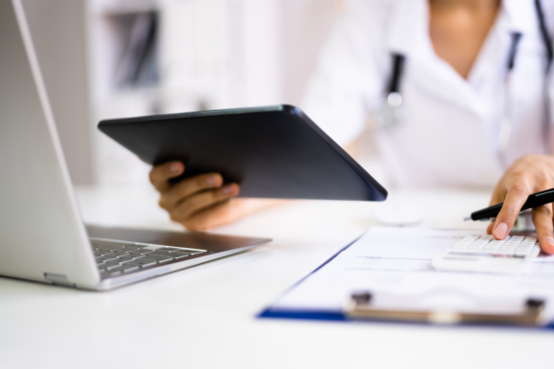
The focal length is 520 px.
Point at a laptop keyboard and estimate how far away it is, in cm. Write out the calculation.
Position in the image: (135, 256)
Edges: (95, 257), (205, 252)
Apparent size = sqrt((205 - 95)^2 + (257 - 252)^2) = 110 px
True size: about 9.2 cm
Depth = focal length * true size / apparent size = 520 * 9.2 / 110 = 43.5 cm
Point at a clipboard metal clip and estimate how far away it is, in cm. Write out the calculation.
Position in the image: (442, 316)
Edges: (344, 310), (541, 318)
Apparent size = sqrt((541 - 344)^2 + (318 - 310)^2) = 197 px
True size: about 10.9 cm
Depth = focal length * true size / apparent size = 520 * 10.9 / 197 = 28.8 cm
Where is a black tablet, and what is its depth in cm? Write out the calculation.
Position in the image: (249, 150)
Edges: (101, 122), (385, 190)
Apparent size = sqrt((385 - 101)^2 + (190 - 122)^2) = 292 px
True size: about 26.6 cm
Depth = focal length * true size / apparent size = 520 * 26.6 / 292 = 47.4 cm
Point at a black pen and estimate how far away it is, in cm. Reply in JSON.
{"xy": [539, 198], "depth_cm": 47.5}
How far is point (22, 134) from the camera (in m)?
0.333
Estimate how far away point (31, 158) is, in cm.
33.6
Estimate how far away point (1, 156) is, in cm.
35.3
